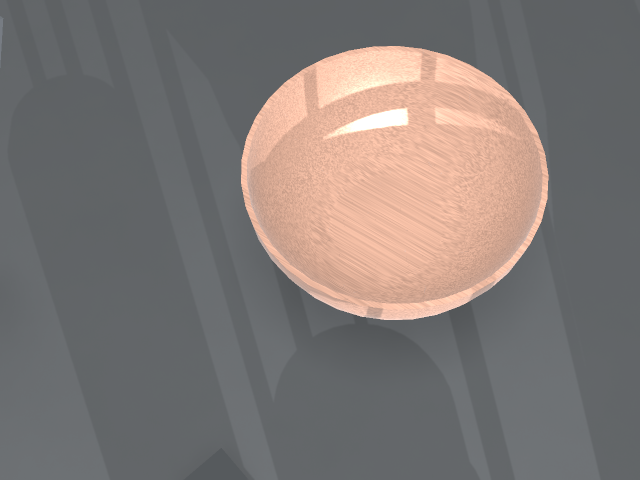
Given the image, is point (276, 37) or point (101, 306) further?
point (276, 37)

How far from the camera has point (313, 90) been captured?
538 millimetres

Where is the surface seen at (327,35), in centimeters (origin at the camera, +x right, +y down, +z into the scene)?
(0.5, -13.2, 61.9)

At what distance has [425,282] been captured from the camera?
531 millimetres

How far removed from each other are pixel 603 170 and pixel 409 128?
0.119 metres

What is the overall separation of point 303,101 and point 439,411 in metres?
0.186

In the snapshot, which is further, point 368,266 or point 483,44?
point 483,44

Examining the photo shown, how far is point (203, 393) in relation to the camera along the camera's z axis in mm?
510

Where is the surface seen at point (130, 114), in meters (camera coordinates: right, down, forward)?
(-0.117, -0.078, 0.592)

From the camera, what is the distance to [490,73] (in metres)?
0.605

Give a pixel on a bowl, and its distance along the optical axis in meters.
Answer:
(394, 181), 0.564 meters

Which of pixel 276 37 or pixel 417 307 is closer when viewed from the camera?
pixel 417 307

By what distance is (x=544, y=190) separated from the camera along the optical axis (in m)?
0.489

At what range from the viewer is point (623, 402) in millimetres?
506

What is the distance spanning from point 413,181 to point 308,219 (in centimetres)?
6.8

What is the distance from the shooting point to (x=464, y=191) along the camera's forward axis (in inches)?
21.78

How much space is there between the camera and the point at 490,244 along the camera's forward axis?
1.725 feet

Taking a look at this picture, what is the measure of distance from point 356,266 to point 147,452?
152 millimetres
